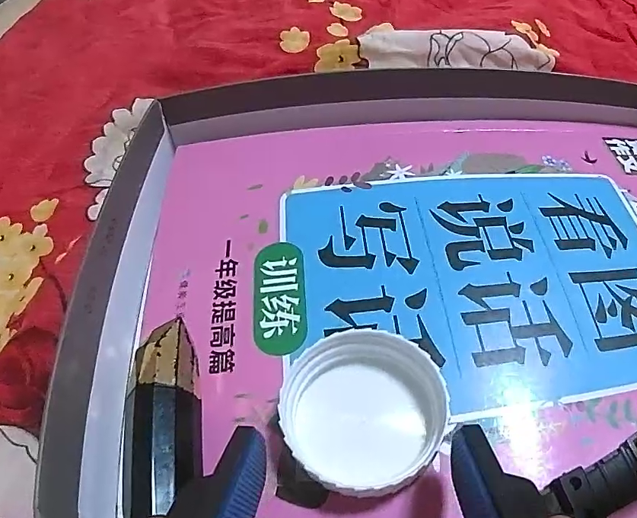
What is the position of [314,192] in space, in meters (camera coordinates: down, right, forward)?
(-0.030, -0.002, 0.212)

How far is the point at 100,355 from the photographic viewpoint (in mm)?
154

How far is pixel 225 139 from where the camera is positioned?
0.796 ft

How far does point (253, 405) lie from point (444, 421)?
6.4cm

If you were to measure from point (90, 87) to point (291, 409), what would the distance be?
0.291 m

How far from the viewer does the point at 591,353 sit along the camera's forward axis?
14.8 centimetres

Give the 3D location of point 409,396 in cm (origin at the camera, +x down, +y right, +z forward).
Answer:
(4.2, 2.7, 13.6)

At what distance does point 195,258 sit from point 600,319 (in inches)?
6.55

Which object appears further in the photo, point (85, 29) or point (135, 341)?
point (85, 29)

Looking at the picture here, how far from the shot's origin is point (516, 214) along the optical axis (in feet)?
0.635

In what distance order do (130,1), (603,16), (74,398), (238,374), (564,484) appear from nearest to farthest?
(564,484) → (74,398) → (238,374) → (603,16) → (130,1)

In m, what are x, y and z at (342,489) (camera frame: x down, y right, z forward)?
(0.063, 0.006, 0.118)

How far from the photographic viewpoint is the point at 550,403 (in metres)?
0.138

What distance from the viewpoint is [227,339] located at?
6.58 inches

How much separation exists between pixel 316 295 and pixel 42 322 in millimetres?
117

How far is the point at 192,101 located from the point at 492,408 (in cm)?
20.4

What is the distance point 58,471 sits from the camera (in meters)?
0.116

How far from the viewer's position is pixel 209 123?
9.46 inches

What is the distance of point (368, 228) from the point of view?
7.65 inches

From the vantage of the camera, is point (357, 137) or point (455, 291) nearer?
point (455, 291)

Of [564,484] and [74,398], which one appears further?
[74,398]

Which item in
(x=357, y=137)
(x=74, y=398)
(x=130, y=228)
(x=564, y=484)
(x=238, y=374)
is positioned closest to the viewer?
(x=564, y=484)

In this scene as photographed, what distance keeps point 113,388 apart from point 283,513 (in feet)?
0.249
